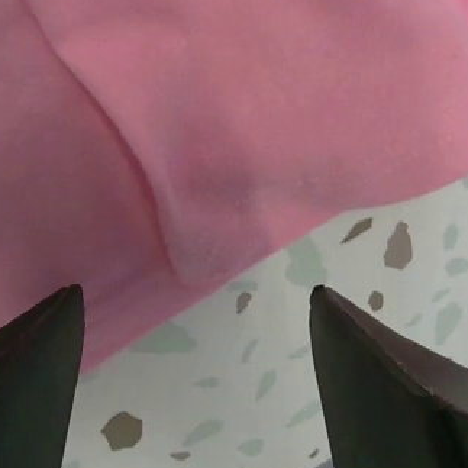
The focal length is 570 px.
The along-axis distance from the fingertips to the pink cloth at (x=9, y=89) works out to two centimetres.
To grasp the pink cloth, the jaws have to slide left.
